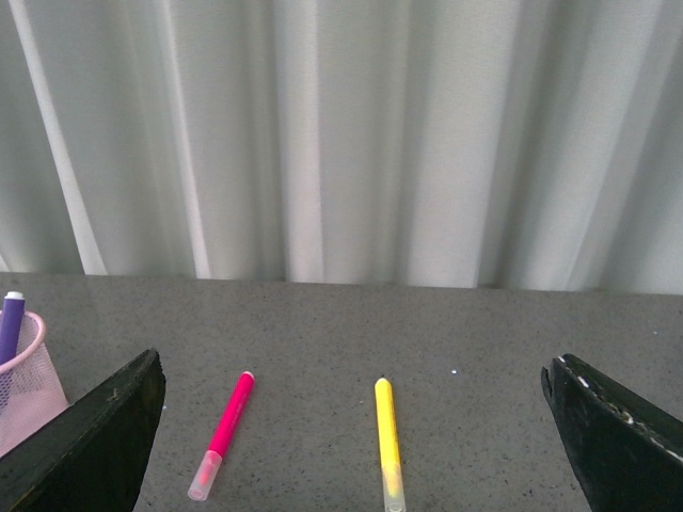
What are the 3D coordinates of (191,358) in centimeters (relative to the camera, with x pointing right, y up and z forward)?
(-15.9, -10.9, 51.2)

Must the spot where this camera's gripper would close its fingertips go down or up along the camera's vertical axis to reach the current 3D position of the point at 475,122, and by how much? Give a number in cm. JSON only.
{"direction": "up", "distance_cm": 16.7}

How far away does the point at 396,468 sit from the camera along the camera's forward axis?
1.264ft

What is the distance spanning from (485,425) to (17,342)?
402mm

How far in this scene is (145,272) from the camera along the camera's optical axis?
0.69 meters

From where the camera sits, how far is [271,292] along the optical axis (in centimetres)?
63.6

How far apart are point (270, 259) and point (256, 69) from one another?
25.1 cm

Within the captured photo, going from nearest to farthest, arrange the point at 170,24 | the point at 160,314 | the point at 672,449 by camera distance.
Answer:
the point at 672,449, the point at 170,24, the point at 160,314

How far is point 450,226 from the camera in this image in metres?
0.61

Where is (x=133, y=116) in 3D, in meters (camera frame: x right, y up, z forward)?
(-0.254, 0.170, 0.591)

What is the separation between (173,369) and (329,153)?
288 mm

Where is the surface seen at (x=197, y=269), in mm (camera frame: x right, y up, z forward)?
(-196, -18, 662)

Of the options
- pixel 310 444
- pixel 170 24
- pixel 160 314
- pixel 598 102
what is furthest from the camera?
pixel 160 314

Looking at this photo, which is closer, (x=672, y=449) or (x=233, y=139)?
(x=672, y=449)

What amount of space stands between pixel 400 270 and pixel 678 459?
608 mm

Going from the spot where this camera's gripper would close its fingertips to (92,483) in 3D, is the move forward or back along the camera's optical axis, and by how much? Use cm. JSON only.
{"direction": "back", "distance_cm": 2.9}

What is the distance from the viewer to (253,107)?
0.57m

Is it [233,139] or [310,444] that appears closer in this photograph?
[310,444]

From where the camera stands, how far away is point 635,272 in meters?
0.67

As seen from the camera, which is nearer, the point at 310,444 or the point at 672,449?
the point at 672,449

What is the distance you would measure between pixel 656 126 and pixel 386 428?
0.46 meters

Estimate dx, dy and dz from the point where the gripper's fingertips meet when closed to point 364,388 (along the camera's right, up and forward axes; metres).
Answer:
(0.020, -0.104, 0.374)

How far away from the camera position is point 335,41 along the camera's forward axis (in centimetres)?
49.9

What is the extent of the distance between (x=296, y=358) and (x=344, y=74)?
0.30 m

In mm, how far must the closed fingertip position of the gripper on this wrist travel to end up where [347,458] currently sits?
332

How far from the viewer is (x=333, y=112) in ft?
1.76

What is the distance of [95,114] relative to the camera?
55.8 cm
